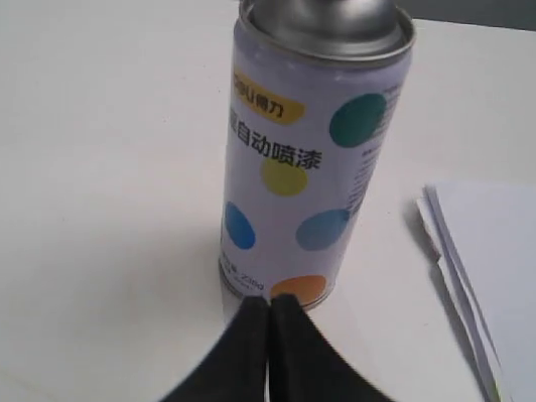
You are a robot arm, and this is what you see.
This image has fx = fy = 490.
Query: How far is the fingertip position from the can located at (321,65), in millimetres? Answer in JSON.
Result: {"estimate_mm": 81}
